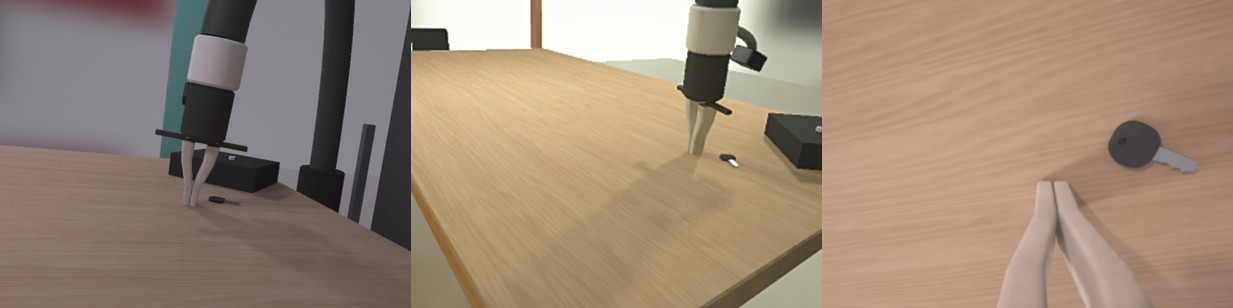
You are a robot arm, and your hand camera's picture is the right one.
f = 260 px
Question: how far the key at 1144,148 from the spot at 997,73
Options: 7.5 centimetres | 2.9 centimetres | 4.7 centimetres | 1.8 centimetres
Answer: 7.5 centimetres

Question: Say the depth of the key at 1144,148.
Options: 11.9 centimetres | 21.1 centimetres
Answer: 11.9 centimetres

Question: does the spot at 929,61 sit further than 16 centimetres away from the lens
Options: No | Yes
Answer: No

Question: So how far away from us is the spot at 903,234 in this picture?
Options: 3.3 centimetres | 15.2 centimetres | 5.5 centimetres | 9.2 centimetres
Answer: 15.2 centimetres

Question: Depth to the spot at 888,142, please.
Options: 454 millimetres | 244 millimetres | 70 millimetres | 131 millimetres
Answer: 131 millimetres

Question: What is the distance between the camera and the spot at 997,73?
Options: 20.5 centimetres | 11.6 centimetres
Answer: 11.6 centimetres

